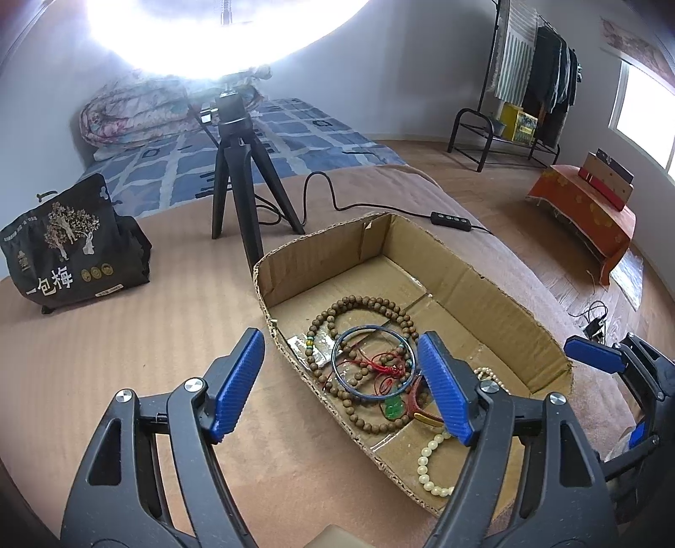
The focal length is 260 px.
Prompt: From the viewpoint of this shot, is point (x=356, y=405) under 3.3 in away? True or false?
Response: false

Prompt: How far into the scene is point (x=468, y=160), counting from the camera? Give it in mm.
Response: 1592 mm

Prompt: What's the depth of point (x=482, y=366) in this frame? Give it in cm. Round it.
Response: 21 cm

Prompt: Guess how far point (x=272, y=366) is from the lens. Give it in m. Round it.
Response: 0.21 m

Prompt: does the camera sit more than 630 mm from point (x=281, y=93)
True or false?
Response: true

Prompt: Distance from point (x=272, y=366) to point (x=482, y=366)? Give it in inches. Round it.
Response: 8 in

